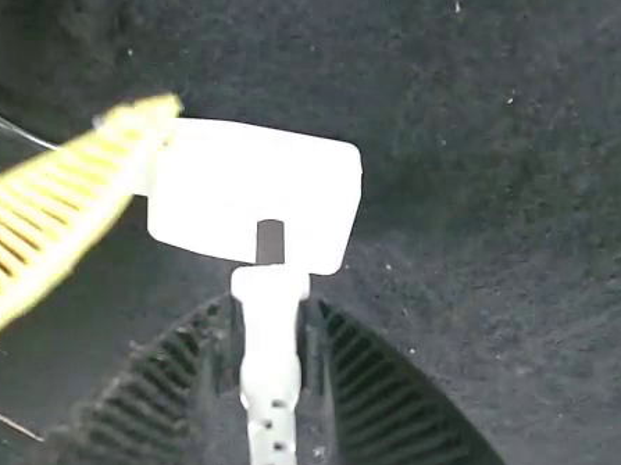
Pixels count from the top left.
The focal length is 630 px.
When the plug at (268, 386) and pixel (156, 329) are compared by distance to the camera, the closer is the plug at (268, 386).
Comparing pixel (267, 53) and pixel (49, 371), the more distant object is pixel (49, 371).
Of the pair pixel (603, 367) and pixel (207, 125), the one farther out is pixel (603, 367).
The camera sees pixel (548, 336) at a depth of 0.191 metres.
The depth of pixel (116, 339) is 0.208 metres.
